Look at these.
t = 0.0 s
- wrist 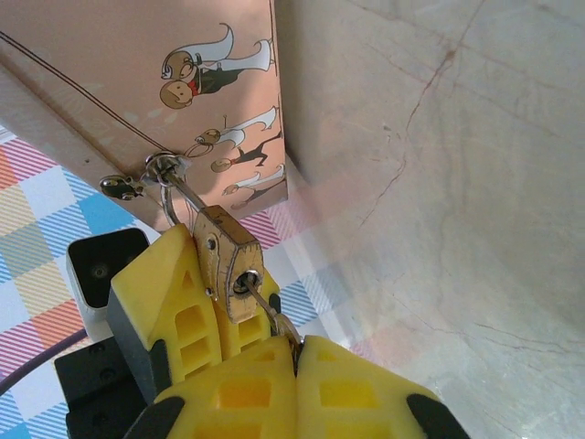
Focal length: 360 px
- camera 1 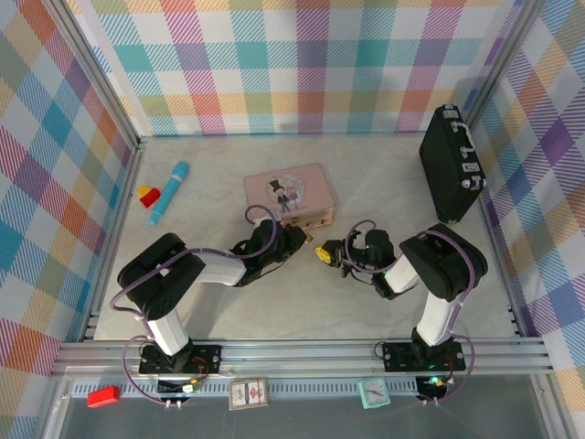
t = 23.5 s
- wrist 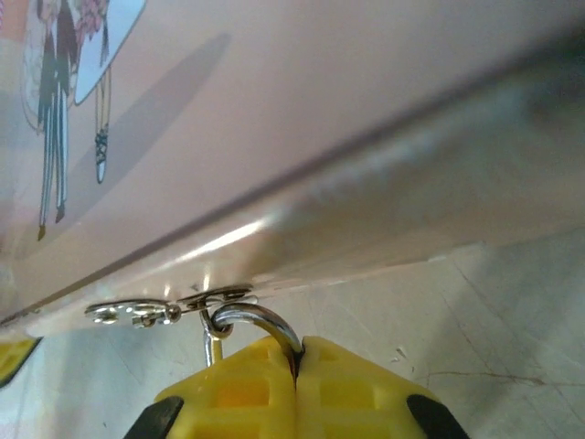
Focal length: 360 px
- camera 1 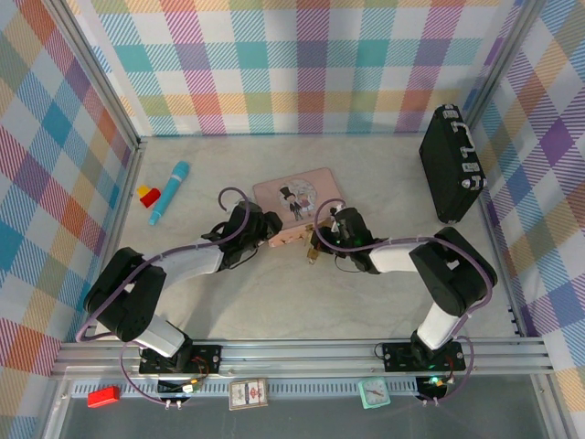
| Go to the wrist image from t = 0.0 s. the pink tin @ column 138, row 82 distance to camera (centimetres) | 12 |
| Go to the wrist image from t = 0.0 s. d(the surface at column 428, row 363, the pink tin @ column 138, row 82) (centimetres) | 16 |
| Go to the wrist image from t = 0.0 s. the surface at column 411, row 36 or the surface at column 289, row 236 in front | surface at column 411, row 36 |
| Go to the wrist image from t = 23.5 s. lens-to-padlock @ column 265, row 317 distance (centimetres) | 9 |
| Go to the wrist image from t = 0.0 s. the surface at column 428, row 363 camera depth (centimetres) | 16 |
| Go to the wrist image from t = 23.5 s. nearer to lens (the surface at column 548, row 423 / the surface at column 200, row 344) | surface at column 548, row 423 |
